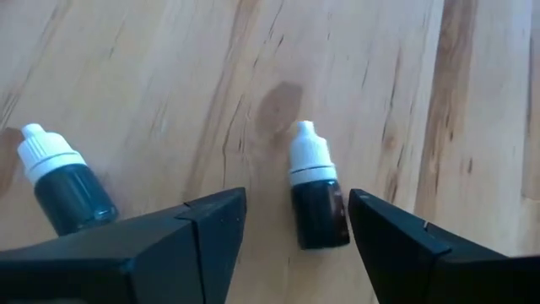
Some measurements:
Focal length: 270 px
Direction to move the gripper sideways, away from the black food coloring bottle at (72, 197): right.
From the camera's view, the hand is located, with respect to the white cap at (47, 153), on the right.
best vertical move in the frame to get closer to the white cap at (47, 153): up
